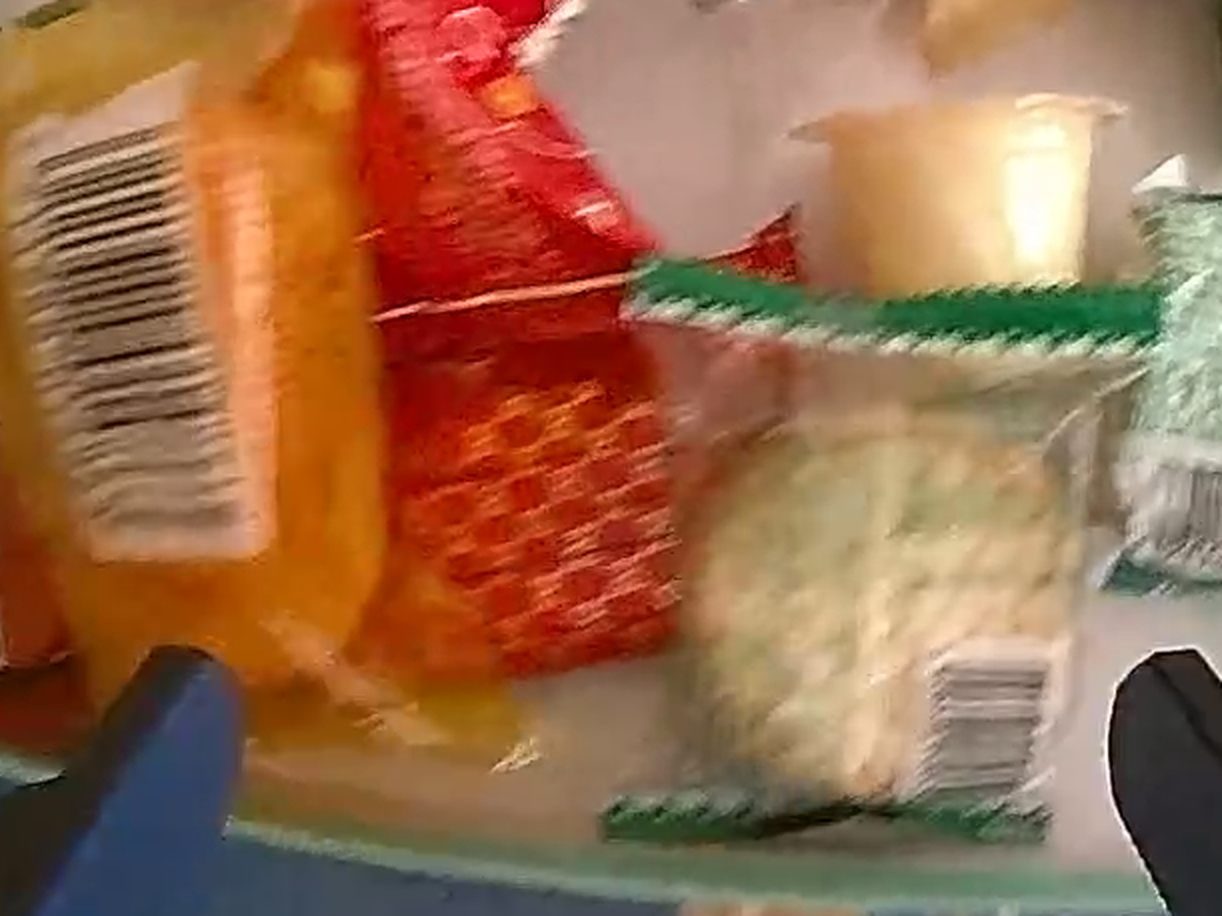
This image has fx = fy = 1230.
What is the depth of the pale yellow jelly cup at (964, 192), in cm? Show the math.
Physical size ≈ 2.5 cm
Endpoints: (958, 98), (970, 287)
Apparent size = √((970 - 958)² + (287 - 98)²) = 189 px
Depth = focal length · physical size / apparent size = 1230 · 2.5 / 189 = 16.3 cm
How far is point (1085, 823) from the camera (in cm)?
15.8
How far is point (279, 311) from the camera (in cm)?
13.0
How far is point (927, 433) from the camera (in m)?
0.145
